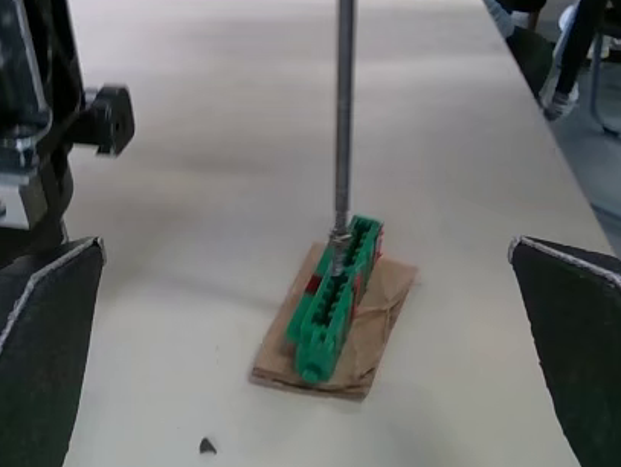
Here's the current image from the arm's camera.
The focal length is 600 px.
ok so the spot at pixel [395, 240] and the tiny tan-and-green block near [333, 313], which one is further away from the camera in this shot the spot at pixel [395, 240]
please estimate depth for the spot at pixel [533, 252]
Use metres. 0.100 metres
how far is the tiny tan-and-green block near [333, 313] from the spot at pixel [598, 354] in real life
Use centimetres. 6.7 centimetres
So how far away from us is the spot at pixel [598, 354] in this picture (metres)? 0.081 metres
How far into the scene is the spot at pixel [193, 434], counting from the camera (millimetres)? 128 millimetres
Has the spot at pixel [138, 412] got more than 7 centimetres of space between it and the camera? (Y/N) Y
